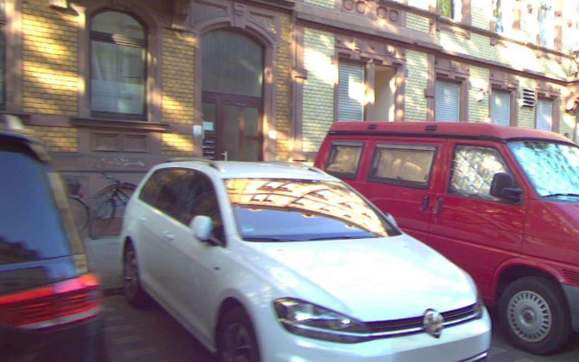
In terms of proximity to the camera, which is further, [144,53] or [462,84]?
[462,84]

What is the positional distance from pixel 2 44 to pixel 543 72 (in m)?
14.2

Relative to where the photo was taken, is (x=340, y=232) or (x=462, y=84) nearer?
(x=340, y=232)

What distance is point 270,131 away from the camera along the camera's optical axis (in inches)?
445

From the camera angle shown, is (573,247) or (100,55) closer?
(573,247)

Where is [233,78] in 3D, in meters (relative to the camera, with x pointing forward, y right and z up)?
(11.10, -1.09, 1.99)

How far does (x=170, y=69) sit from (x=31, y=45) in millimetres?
2198

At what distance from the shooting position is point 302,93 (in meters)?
11.5

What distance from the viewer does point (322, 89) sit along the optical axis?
1180cm

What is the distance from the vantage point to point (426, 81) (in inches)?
528

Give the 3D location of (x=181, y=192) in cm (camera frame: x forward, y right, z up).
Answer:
(478, -91, -10)

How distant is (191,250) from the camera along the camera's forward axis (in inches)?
159

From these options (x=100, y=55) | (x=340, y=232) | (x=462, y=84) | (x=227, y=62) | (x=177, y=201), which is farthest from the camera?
(x=462, y=84)

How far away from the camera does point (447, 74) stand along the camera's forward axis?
14121mm

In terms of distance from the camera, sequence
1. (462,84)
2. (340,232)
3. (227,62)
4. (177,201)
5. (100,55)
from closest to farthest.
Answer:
1. (340,232)
2. (177,201)
3. (100,55)
4. (227,62)
5. (462,84)

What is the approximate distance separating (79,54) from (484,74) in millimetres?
10546

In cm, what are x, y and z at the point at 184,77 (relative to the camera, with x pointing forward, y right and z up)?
(1040, -192, 186)

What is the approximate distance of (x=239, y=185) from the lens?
422 cm

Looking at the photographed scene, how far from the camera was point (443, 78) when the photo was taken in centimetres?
1424

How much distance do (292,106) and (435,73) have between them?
14.9 ft

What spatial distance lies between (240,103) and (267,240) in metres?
7.83

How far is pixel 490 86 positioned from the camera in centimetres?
1494

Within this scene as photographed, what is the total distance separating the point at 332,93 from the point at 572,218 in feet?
27.0
